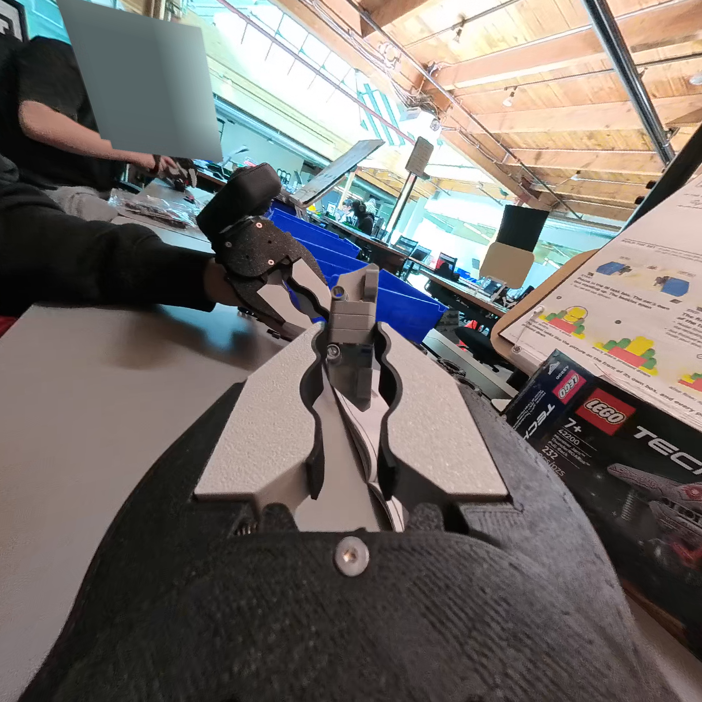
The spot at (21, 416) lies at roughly 17 cm from the camera.
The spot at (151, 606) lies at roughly 4 cm from the camera.
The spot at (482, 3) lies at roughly 321 cm from the camera.
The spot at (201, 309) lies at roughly 35 cm from the camera.
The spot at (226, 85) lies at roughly 498 cm from the camera.
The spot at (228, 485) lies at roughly 6 cm from the camera.
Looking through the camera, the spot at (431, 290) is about 246 cm away.
